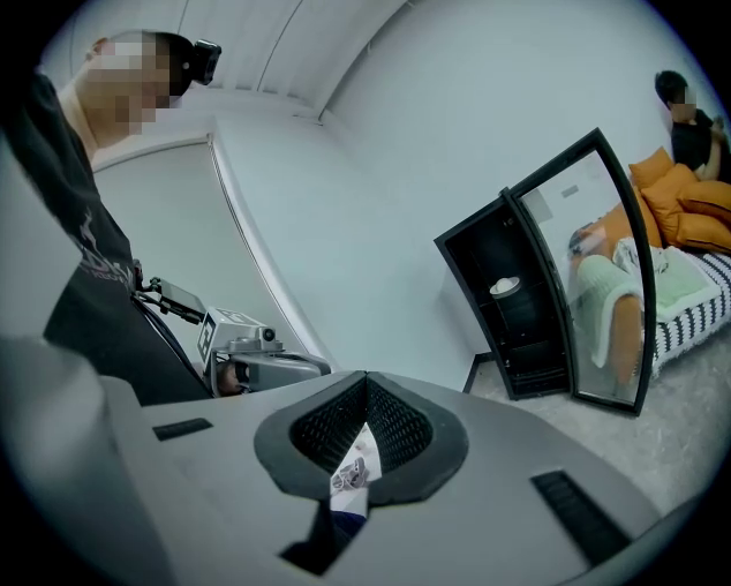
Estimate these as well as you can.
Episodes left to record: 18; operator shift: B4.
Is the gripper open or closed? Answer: Closed, with its tips together.
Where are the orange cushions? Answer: The orange cushions are on the sofa, next to the seated person in black.
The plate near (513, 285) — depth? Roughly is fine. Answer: 0.64 metres
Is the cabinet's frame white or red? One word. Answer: Black.
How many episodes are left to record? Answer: There are 18 episodes left to record.
